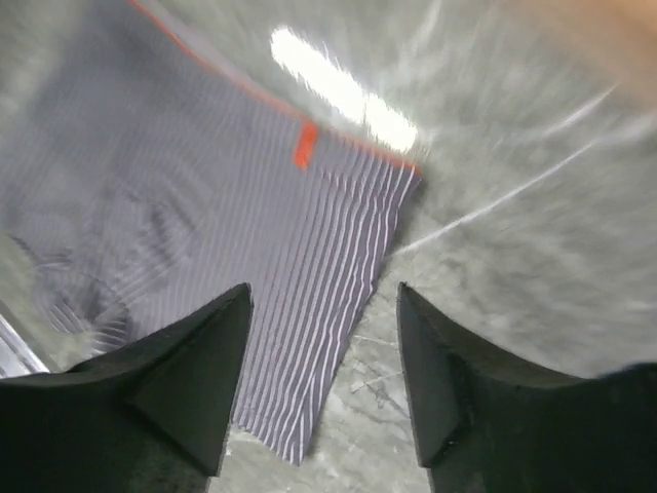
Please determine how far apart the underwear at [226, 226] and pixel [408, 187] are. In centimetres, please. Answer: approximately 13.9 cm
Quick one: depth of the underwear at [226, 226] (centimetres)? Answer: approximately 30.8 cm
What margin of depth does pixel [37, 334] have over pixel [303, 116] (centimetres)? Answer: approximately 8.5 cm
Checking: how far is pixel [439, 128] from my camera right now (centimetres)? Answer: approximately 26.0 cm
